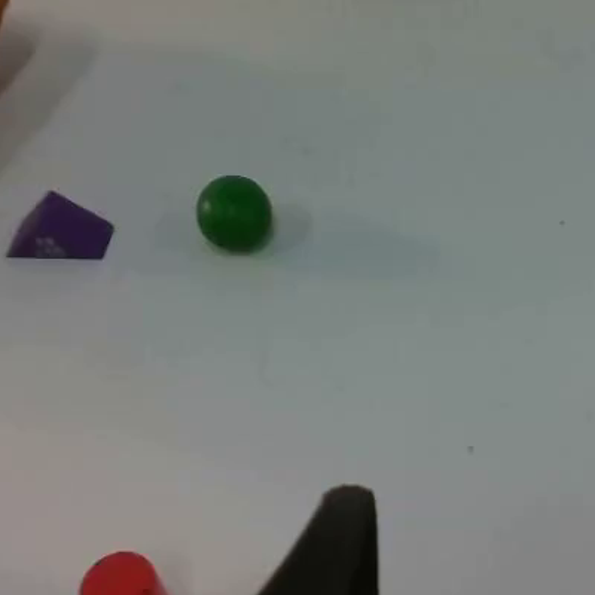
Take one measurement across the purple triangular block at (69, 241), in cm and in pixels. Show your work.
True span ≈ 5.1 cm
Edge pixels: (22, 220), (103, 256)
Apparent span = √((103 - 22)² + (256 - 220)²) = 89 px
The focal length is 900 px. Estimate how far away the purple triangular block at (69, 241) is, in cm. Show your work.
Depth = focal length × true span / apparent span = 900 × 5.1 / 89 = 51.6 cm
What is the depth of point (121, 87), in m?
0.649
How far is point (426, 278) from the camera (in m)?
0.521
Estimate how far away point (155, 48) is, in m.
0.679
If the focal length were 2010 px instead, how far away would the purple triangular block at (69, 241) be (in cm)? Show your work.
Depth = focal length × true span / apparent span = 2010 × 5.1 / 89 = 115.2 cm
